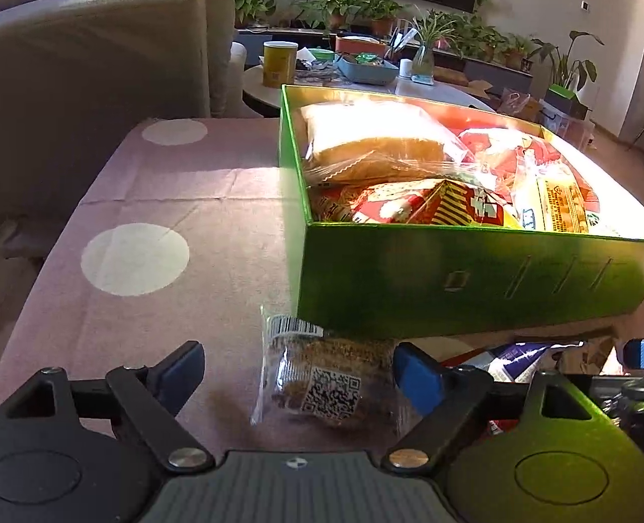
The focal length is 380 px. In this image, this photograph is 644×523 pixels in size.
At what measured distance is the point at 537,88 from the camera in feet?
7.836

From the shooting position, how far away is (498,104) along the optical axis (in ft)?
7.480

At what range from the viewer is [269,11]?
191.9cm

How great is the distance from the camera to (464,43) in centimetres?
214.2

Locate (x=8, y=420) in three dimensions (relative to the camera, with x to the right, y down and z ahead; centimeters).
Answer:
(-6.6, 3.4, 5.4)

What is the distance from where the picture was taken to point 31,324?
0.153 metres

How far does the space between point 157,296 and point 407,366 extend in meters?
0.132

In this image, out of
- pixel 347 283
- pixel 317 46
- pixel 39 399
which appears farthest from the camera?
pixel 317 46

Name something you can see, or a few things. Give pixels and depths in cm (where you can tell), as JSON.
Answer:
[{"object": "tablecloth", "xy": [135, 326], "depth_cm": 16.7}, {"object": "green box", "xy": [473, 286], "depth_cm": 16.5}, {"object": "clear-wrapped snack", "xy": [322, 378]}]

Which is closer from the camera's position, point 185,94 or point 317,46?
point 185,94

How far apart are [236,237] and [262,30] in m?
2.171

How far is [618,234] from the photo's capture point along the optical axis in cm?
23.6

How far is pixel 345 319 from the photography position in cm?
16.7

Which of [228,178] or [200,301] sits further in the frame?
[228,178]

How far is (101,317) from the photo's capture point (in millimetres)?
167

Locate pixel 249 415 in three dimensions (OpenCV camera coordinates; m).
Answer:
(-0.029, 0.063, 0.143)

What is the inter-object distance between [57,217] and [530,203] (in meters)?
0.807

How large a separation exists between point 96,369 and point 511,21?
3194mm
